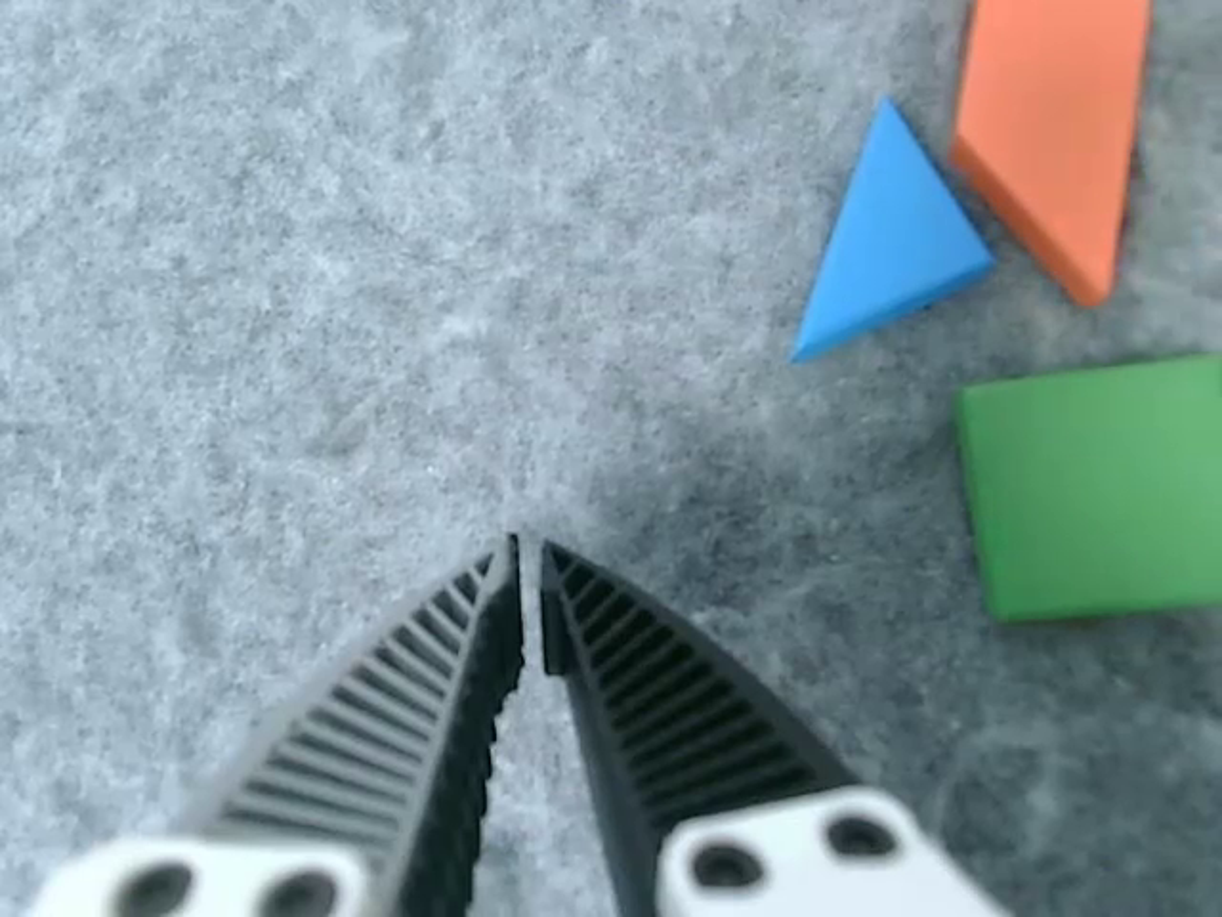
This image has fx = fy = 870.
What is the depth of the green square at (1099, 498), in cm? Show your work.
True size ≈ 3.1 cm
Endpoints: (1086, 370), (1111, 613)
Apparent size = √((1111 − 1086)² + (613 − 370)²) = 244 px
Distance = focal length × true size / apparent size = 870 × 3.1 / 244 = 11.1 cm
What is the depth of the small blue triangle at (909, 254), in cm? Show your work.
True size ≈ 2.2 cm
Endpoints: (832, 226), (976, 278)
Apparent size = √((976 − 832)² + (278 − 226)²) = 153 px
Distance = focal length × true size / apparent size = 870 × 2.2 / 153 = 12.5 cm
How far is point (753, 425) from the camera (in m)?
0.137
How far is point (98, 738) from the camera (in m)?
0.160
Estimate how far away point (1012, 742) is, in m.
0.123
